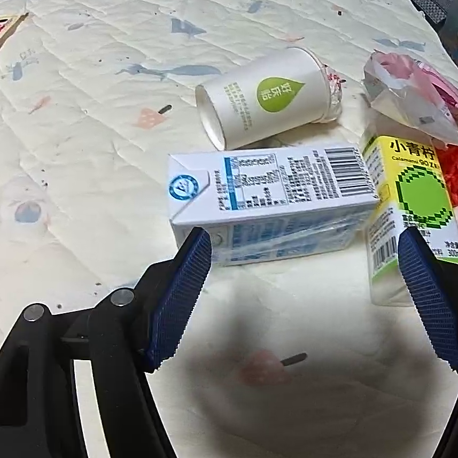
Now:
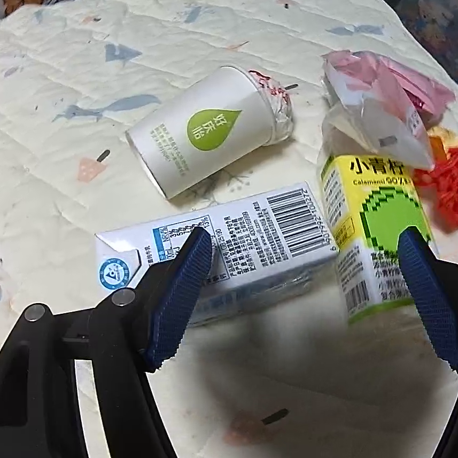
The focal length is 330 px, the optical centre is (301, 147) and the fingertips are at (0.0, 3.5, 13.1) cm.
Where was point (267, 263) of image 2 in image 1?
[321, 197]
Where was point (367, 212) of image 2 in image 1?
[402, 183]
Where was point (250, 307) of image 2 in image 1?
[290, 249]
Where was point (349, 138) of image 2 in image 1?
[391, 119]
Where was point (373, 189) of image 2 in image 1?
[408, 165]
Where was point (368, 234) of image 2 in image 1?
[401, 199]
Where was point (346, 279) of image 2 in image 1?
[377, 239]
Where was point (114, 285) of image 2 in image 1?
[181, 197]
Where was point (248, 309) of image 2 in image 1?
[288, 252]
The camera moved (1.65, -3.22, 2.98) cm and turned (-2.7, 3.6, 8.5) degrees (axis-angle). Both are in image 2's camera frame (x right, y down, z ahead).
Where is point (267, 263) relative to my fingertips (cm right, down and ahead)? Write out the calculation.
Same point in image 1: (321, 197)
Lens distortion: small
Corrected for the turn = (321, 197) rotated by (2.7, -3.6, -8.5) degrees = (306, 179)
Shift in y = 179 − 263 = -84 px
Pixels from centre = 179 − 147 = 32 px
Depth = (focal length × move down − pixels from centre × move ahead) / shift = (330 × (-3.22) − 32 × 2.98) / (-84) = (-1062.6 − 95.36) / (-84) = -1157.96 / (-84) = 13.8 cm
Right of the camera ≈ -1.5 cm
Down from the camera ≈ 5.1 cm
From the fingertips = (right, down, depth) − fingertips = (-1.5, 5.1, 13.8) − (0.0, 3.5, 13.1) = (-1.5, 1.6, 0.7) cm
Is that point where the fingertips would close? maybe
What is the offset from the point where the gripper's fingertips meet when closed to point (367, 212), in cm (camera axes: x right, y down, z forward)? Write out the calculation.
Same point in image 1: (402, 183)
Lens distortion: small
Corrected for the turn = (402, 183) rotated by (2.7, -3.6, -8.5) degrees = (382, 153)
Shift in y = 153 − 212 = -59 px
Pixels from centre = 153 − 147 = 6 px
Depth = (focal length × move down − pixels from centre × move ahead) / shift = (330 × (-3.22) − 6 × 2.98) / (-59) = (-1062.6 − 17.88) / (-59) = -1080.48 / (-59) = 18.3 cm
Right of the camera ≈ 3.8 cm
Down from the camera ≈ 3.7 cm
From the fingertips = (right, down, depth) − fingertips = (3.8, 3.7, 18.3) − (0.0, 3.5, 13.1) = (3.8, 0.2, 5.2) cm
Is that point where the fingertips would close? no
